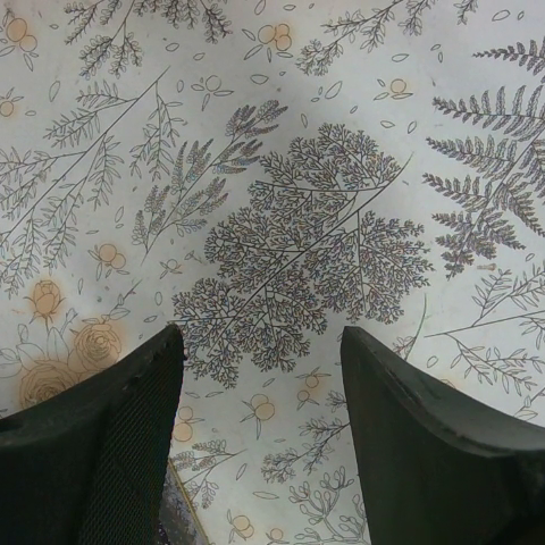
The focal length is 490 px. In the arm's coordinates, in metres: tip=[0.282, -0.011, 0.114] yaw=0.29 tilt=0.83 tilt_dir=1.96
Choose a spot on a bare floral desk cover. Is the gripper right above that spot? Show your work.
Bare floral desk cover: at (259, 170)
Where the gripper would land: (289, 301)
Error right in the picture ≈ -0.015 m
Error up in the picture ≈ 0.069 m
Picture right, in the arm's axes = (cos(yaw), sin(yaw)) = (cos(0.29), sin(0.29)) = (0.958, 0.286)
Picture up, in the arm's axes = (-sin(yaw), cos(yaw)) = (-0.286, 0.958)
Move = error right × picture right + error up × picture up = -0.015 × (0.958, 0.286) + 0.069 × (-0.286, 0.958) = (-0.034, 0.062) m
Goal = tip + move = (0.282, -0.011) + (-0.034, 0.062) = (0.248, 0.051) m
Distance to move = √((-0.034)² + 0.062²) = 0.071 m
Lined up (within 0.02 m)? 0.071 ≥ 0.02, so no
